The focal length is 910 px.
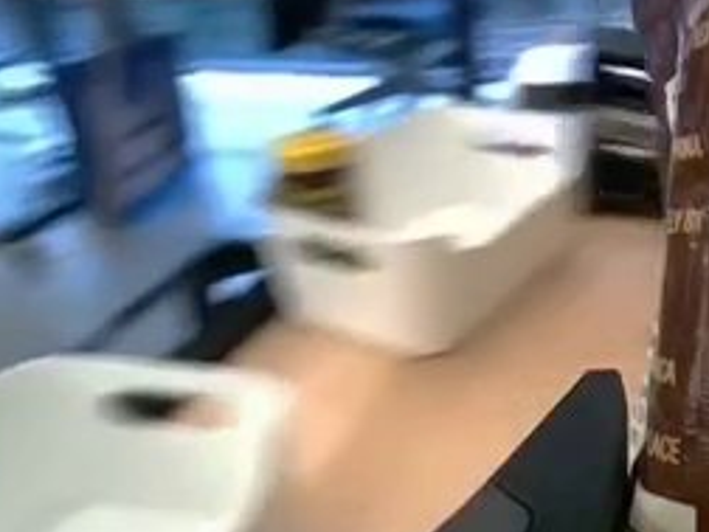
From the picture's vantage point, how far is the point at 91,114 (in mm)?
2798

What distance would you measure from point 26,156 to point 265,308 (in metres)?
3.15

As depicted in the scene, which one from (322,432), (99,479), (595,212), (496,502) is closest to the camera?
(496,502)

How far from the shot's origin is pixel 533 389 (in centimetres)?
48.7

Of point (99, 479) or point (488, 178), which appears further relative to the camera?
point (488, 178)

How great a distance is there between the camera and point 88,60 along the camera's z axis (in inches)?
108.09

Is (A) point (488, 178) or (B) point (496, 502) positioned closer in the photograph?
(B) point (496, 502)

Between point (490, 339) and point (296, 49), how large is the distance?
2.77 m

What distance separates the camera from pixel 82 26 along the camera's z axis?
2.77 m

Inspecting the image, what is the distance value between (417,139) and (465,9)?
1635mm

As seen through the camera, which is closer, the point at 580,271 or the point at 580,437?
the point at 580,437

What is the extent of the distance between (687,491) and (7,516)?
415 mm

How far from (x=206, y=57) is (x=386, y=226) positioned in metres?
3.12

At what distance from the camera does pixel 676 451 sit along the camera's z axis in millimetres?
72

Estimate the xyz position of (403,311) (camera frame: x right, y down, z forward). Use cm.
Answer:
(3.0, 2.5, 51.8)

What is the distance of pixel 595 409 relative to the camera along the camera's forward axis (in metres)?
0.09

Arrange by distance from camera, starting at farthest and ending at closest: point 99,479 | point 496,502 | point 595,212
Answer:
point 595,212 > point 99,479 > point 496,502

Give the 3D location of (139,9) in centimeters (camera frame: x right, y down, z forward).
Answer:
(-63.9, -79.4, 302.9)

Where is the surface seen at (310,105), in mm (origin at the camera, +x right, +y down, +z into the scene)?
(-143, -604, 3551)

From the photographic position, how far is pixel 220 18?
3543 millimetres

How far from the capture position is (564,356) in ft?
1.67

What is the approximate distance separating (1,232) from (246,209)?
69.7 cm

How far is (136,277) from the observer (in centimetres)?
261.2
